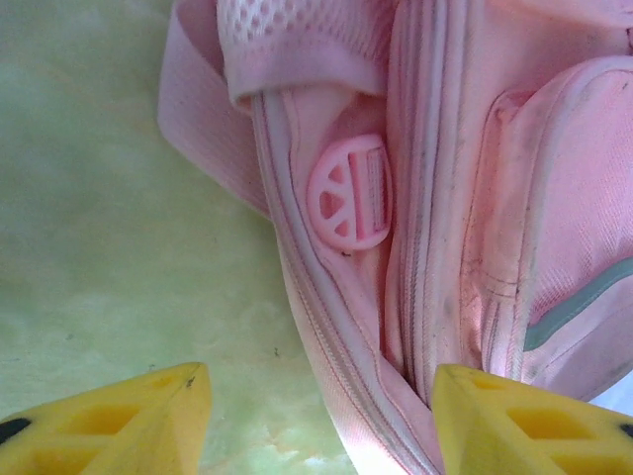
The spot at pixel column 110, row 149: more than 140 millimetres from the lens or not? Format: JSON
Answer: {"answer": false}
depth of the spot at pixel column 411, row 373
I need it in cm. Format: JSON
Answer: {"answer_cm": 12.8}
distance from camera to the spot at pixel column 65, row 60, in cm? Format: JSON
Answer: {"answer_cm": 10.0}
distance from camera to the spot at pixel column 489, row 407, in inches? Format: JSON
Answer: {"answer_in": 2.7}
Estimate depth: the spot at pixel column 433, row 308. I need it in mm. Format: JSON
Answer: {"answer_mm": 122}
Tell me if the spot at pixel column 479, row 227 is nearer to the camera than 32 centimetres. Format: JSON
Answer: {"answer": true}
